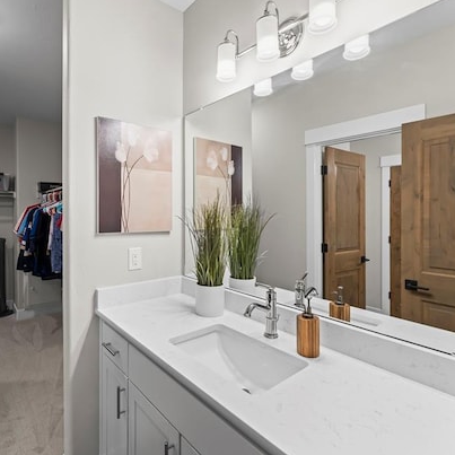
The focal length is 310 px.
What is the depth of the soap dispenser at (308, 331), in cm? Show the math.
Endpoints: (308, 296), (308, 358)
Actual size ≈ 21.0 cm
Size in pixels = 358 - 296 = 62 px
Distance = focal length * actual size / size in pixels = 310 * 21.0 / 62 = 105.0 cm
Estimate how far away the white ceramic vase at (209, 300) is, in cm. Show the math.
Endpoints: (209, 286), (209, 317)
Actual size ≈ 14.9 cm
Size in pixels = 317 - 286 = 31 px
Distance = focal length * actual size / size in pixels = 310 * 14.9 / 31 = 149.0 cm
